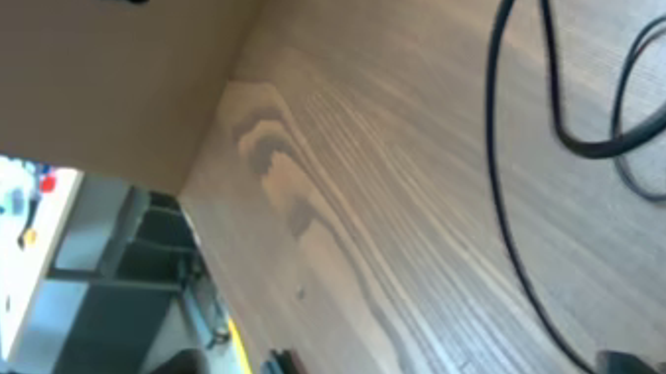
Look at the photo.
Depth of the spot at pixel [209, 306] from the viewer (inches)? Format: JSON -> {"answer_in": 98.1}
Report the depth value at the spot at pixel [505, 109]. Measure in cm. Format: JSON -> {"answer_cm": 46.1}
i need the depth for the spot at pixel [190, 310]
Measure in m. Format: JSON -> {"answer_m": 2.641}
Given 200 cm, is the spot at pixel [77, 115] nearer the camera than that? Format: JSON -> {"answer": true}
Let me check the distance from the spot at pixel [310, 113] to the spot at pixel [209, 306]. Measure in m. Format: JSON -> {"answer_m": 1.914}
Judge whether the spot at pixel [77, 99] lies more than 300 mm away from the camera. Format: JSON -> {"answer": true}
